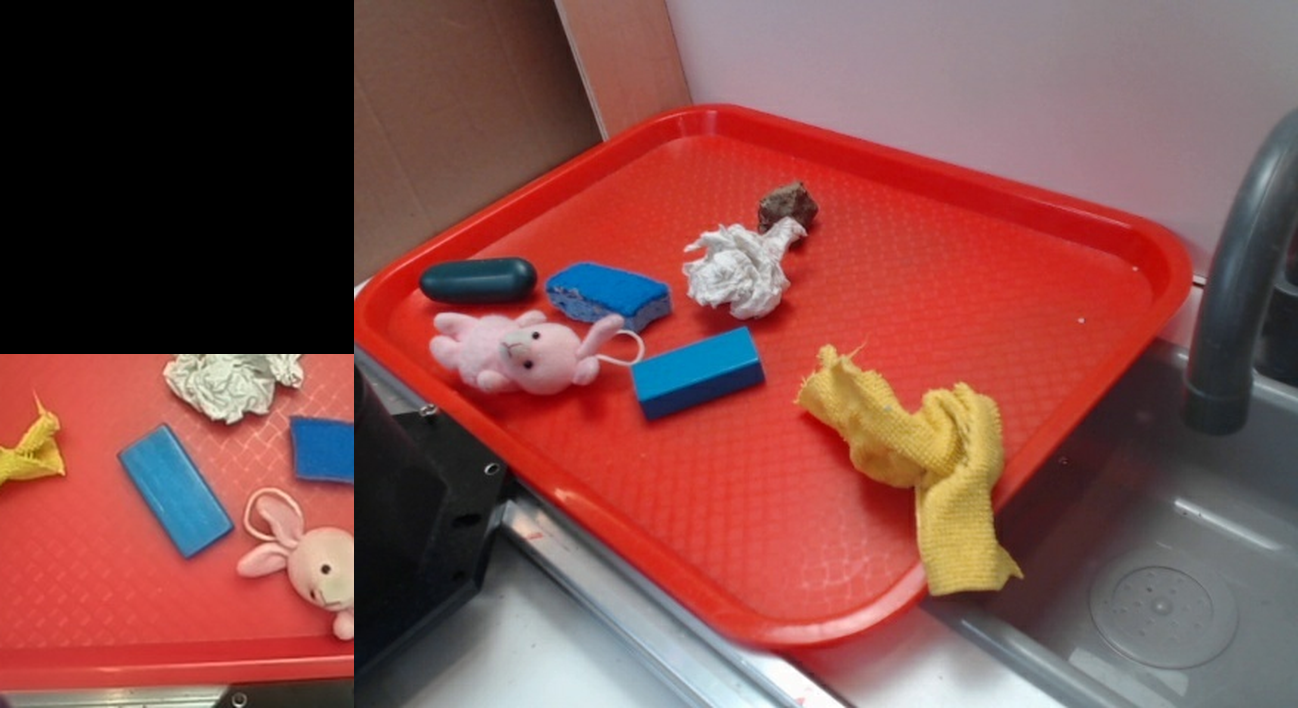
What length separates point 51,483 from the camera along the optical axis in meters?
0.306

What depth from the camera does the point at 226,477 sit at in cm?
29.5

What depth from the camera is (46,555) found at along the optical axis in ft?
0.997

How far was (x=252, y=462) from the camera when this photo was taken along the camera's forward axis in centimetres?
29.4

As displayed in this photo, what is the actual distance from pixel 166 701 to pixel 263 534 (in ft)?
0.316

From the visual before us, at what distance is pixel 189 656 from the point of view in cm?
28.2

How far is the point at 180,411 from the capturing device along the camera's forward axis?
0.300 meters

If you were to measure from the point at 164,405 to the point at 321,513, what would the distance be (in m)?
0.097

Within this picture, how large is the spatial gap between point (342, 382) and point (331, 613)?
11.9 cm

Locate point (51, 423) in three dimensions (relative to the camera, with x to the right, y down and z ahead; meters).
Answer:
(-0.062, -0.053, 0.295)

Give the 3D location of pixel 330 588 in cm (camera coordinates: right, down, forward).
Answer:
(7.0, 2.7, 26.5)

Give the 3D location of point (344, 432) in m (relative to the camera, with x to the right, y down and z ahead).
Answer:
(0.081, -0.048, 0.276)

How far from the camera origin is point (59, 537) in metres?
0.304

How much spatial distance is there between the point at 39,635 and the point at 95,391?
0.127 m

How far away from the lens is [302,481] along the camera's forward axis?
0.290 m

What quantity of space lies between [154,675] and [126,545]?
0.217 feet

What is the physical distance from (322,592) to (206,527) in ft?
0.212

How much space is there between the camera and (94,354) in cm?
30.8
